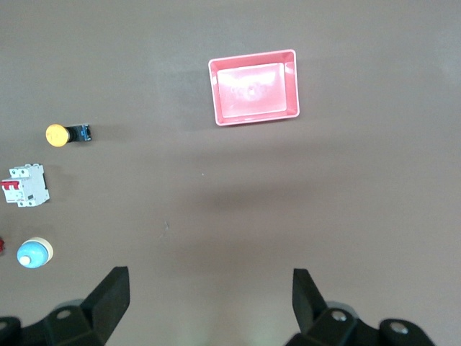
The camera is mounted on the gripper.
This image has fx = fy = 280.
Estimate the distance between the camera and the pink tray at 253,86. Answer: 52.8 centimetres
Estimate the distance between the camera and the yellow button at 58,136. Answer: 47.9 centimetres
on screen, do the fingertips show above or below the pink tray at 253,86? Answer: below
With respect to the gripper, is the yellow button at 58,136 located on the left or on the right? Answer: left
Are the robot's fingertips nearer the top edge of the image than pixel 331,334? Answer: yes
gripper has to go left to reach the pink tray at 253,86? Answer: no
